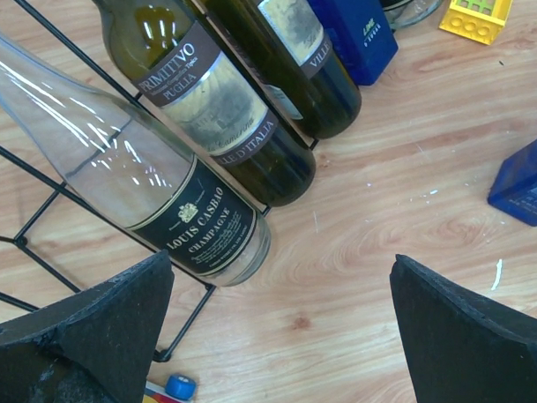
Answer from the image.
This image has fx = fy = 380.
Q: What distance along the pointing axis separates the jaws from the wine rack at (18, 238)?
A: 14.5cm
Q: You're trying to reach the wine rack at (18, 238). Move left or right?
A: Left
